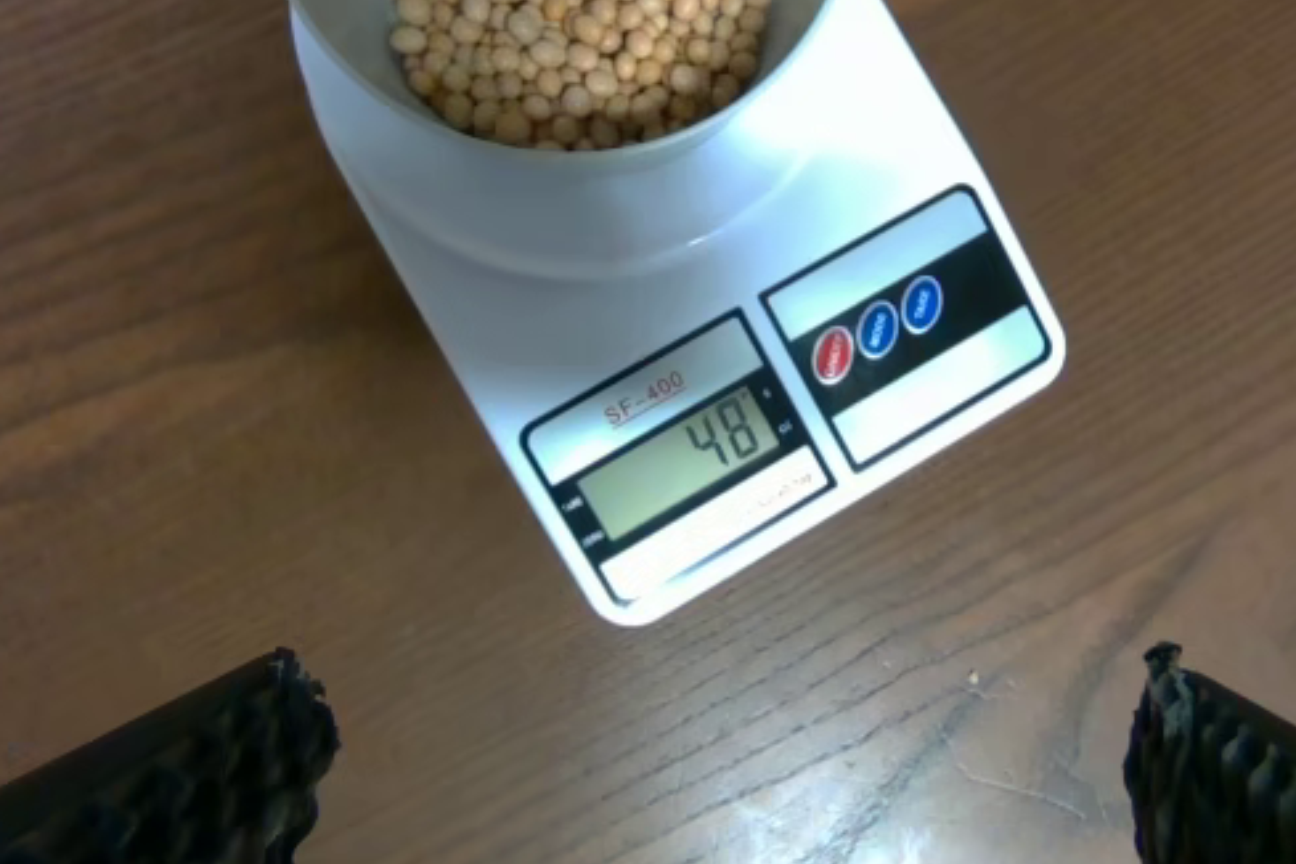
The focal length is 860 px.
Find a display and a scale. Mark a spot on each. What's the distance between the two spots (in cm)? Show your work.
Display: pixel (719, 438), depth ≈ 23.1 cm
Scale: pixel (738, 311), depth ≈ 23.0 cm
Difference across the image ≈ 3.4 cm
Depth difference = 23.1 − 23.0 = 0.1 cm
Straight-line distance = √(difference across the image² + depth difference²) = √(3.4² + 0.1²) = 3.4 cm
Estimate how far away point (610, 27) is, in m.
0.201
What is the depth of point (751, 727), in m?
0.243
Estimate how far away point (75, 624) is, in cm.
23.0
